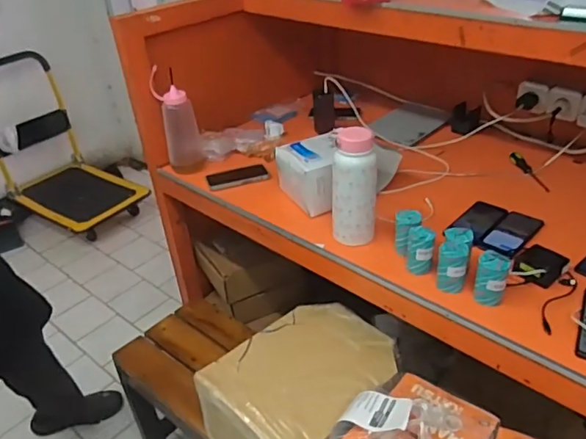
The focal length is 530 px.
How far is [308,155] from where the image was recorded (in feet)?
3.914

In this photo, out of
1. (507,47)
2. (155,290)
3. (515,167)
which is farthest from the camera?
(155,290)

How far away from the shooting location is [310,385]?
3.313 feet

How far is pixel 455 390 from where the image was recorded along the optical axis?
1337 millimetres

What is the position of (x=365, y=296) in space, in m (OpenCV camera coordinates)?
(0.146, 0.155, 1.061)

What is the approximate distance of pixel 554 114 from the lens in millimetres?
1323

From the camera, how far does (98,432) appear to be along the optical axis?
165.9 cm

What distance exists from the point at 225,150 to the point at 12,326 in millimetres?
692

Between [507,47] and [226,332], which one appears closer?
[507,47]

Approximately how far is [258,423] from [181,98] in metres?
0.811

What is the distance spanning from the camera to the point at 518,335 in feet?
2.866

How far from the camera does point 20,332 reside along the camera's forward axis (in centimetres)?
130.5

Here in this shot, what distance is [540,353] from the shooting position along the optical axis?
2.771 feet

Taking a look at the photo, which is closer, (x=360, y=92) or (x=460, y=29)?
(x=460, y=29)

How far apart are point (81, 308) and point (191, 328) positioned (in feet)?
3.169

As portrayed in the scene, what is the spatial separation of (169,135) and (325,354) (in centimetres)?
70.3

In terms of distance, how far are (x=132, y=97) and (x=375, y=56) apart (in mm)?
786

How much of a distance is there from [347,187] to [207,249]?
0.702 m

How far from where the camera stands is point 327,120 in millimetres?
1531

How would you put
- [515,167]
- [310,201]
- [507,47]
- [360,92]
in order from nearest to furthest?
[507,47], [310,201], [515,167], [360,92]

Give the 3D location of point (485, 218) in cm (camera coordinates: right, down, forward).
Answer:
(41.0, -0.2, 112.0)

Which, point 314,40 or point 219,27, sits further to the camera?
point 314,40

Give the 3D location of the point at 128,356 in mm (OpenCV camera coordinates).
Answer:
(-432, 361, 1388)
